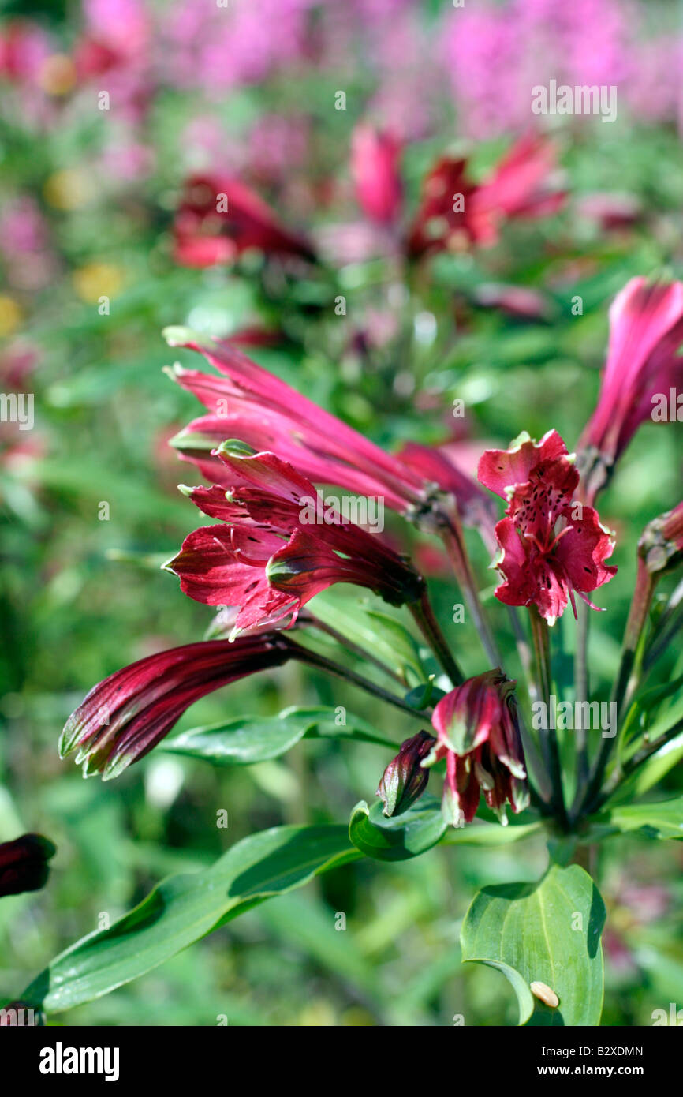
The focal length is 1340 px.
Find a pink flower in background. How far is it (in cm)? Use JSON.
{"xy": [485, 200], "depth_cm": 38.4}
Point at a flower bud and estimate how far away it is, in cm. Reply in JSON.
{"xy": [406, 775], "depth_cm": 21.1}
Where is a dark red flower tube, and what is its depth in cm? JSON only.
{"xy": [280, 545], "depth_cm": 21.9}
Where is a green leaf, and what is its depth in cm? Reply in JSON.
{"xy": [190, 911], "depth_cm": 23.7}
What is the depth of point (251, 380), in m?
0.241
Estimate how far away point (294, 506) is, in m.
0.215
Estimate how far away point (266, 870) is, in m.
0.243
